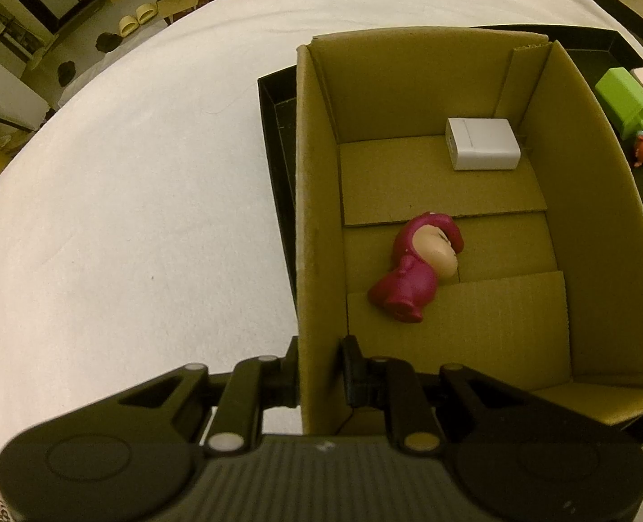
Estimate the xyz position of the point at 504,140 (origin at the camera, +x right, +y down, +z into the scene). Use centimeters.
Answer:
(11.3, -7.5, 17.6)

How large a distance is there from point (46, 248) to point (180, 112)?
224 mm

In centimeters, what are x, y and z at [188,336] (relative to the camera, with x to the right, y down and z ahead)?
(-9.8, 5.5, 23.0)

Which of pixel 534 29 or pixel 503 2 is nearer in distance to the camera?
pixel 534 29

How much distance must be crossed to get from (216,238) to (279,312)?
76 millimetres

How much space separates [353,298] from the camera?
0.595 ft

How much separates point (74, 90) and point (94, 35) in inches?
19.54

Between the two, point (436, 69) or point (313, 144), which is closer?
point (313, 144)

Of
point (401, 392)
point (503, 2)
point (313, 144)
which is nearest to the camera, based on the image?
point (401, 392)

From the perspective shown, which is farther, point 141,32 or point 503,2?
point 141,32

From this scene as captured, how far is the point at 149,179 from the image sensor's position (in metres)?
0.272

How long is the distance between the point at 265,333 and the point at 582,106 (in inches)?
9.14

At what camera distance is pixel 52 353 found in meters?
0.259

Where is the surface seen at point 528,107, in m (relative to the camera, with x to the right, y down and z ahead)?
(0.133, -0.099, 0.169)

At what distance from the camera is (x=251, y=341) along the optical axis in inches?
8.60

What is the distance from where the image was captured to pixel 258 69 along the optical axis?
0.905 feet

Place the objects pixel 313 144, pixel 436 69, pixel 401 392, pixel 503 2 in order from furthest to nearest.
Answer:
1. pixel 503 2
2. pixel 436 69
3. pixel 313 144
4. pixel 401 392

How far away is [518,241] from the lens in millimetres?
178

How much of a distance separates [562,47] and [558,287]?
138 mm

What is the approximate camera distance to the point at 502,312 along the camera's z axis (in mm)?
166

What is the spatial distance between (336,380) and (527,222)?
150 mm

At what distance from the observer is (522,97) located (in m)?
0.162

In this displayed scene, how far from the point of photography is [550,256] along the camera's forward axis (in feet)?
0.564
